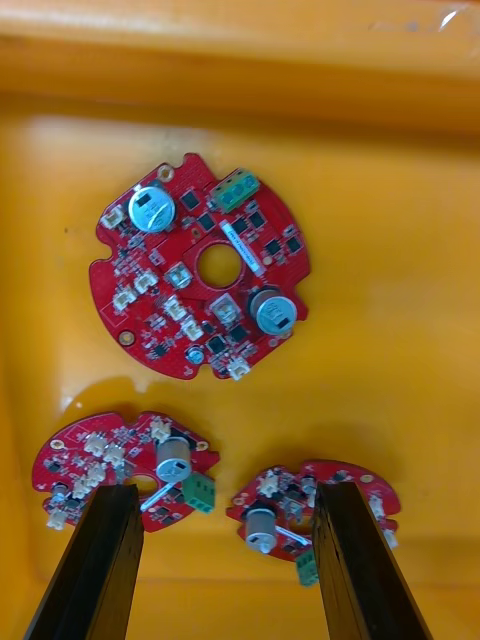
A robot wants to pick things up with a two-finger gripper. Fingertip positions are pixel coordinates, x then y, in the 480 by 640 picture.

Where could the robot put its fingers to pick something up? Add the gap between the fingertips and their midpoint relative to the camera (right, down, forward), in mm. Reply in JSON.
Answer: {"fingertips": [[150, 169], [154, 245]], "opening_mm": 29, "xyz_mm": [-30, -39, 152]}

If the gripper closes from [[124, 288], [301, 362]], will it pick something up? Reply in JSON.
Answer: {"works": false, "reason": "finger_hits_object"}

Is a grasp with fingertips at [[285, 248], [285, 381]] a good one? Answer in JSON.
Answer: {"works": true}

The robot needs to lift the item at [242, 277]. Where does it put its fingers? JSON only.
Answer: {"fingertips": [[164, 391], [311, 290]]}

